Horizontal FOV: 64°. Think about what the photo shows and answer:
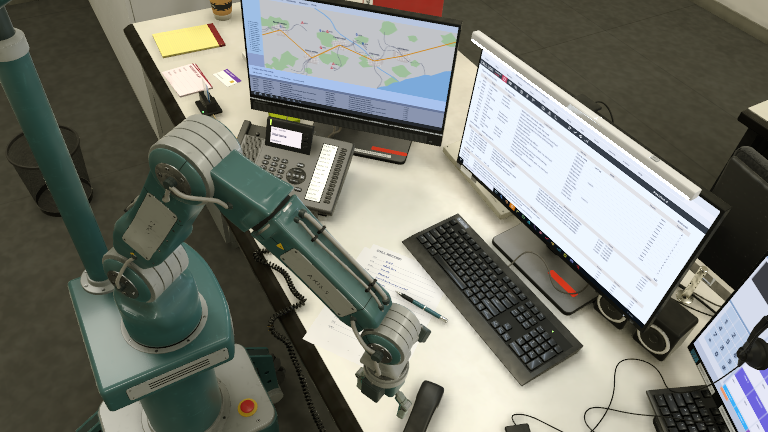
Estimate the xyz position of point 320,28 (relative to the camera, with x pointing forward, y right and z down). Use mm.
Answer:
(1499, -154, -455)

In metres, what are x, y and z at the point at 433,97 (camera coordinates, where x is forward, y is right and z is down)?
(1.560, 0.125, -0.299)

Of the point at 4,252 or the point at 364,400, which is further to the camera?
the point at 4,252

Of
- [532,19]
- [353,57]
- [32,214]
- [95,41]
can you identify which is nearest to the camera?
[353,57]

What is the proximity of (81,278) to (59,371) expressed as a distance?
3.164 ft

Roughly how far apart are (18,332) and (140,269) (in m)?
1.417

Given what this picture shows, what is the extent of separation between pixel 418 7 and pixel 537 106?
957 mm

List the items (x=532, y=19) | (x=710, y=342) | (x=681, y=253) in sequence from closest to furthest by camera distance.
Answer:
(x=681, y=253)
(x=710, y=342)
(x=532, y=19)

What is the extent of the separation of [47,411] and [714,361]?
1.884m

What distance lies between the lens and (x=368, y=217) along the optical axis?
1587 millimetres

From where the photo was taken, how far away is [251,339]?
7.106ft

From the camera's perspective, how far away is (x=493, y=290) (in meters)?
1.421

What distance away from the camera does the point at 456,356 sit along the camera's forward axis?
1321 millimetres

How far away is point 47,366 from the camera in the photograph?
204.7 centimetres

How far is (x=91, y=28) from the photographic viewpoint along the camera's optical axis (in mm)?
3488

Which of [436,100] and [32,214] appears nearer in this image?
[436,100]

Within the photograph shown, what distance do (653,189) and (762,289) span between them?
10.19 inches

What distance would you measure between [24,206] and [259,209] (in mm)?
2188

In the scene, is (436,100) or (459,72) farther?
(459,72)

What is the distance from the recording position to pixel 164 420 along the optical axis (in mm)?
1350

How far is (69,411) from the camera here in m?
1.946

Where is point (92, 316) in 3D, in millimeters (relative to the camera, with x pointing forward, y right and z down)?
(1221, -576, 198)

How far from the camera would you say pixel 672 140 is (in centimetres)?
310.7
